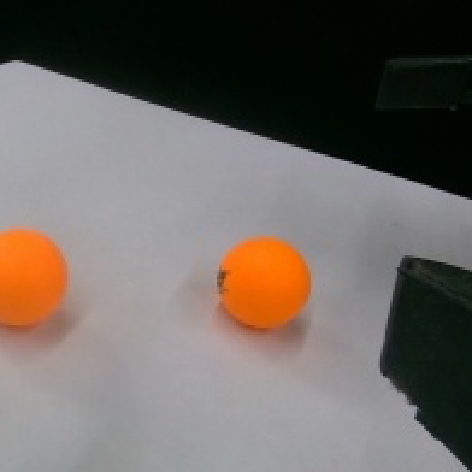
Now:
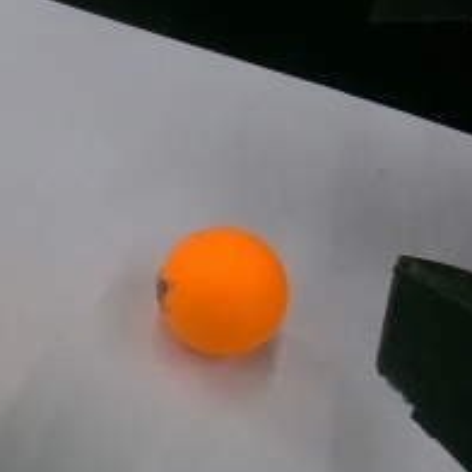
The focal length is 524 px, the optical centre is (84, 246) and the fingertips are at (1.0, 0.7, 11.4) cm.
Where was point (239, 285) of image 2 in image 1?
[277, 274]
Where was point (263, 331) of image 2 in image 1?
[294, 308]
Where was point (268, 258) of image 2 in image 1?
[298, 259]
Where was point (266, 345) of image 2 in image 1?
[297, 325]
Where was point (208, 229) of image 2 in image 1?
[255, 238]
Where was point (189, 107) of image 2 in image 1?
[239, 173]
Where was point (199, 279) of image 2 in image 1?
[248, 269]
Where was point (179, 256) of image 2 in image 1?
[234, 254]
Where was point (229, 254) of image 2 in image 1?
[270, 253]
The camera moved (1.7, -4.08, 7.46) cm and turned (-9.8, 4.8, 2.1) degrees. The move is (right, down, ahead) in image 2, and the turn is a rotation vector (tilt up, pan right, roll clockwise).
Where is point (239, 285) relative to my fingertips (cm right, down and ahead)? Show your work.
Match in image 1: (277, 274)
Lens distortion: small
Without the rotation = (277, 274) rotated by (9.8, -4.8, -2.1) degrees = (229, 178)
Disparity in y = 178 - 285 = -107 px
Pixels from centre = 178 - 246 = -68 px
Depth = (focal length * move down - pixels from centre * move ahead) / disparity = (524 * (-4.08) - (-68) * 7.46) / (-107) = (-2137.92 - (-507.28)) / (-107) = -1630.64 / (-107) = 15.2 cm
Right of the camera = (x - centre x) * depth / focal length = (239 - 84) * 15.2 / 524 = 4.5 cm
Down from the camera = (y - centre y) * depth / focal length = (285 - 246) * 15.2 / 524 = 1.1 cm
Offset = (right, down, depth) - fingertips = (4.5, 1.1, 15.2) - (1.0, 0.7, 11.4) = (3.5, 0.4, 3.8) cm
If I closed now, would that point be between the fingertips? no
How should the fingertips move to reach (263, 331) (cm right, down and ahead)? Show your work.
Match in image 1: (294, 308)
Lens distortion: small
Without the rotation = (294, 308) rotated by (9.8, -4.8, -2.1) degrees = (244, 211)
Disparity in y = 211 - 331 = -120 px
Pixels from centre = 211 - 246 = -35 px
Depth = (focal length * move down - pixels from centre * move ahead) / disparity = (524 * (-4.08) - (-35) * 7.46) / (-120) = (-2137.92 - (-261.1)) / (-120) = -1876.82 / (-120) = 15.6 cm
Right of the camera = (x - centre x) * depth / focal length = (263 - 84) * 15.6 / 524 = 5.3 cm
Down from the camera = (y - centre y) * depth / focal length = (331 - 246) * 15.6 / 524 = 2.5 cm
Offset = (right, down, depth) - fingertips = (5.3, 2.5, 15.6) - (1.0, 0.7, 11.4) = (4.3, 1.8, 4.2) cm
If I closed now, would that point be between the fingertips? no
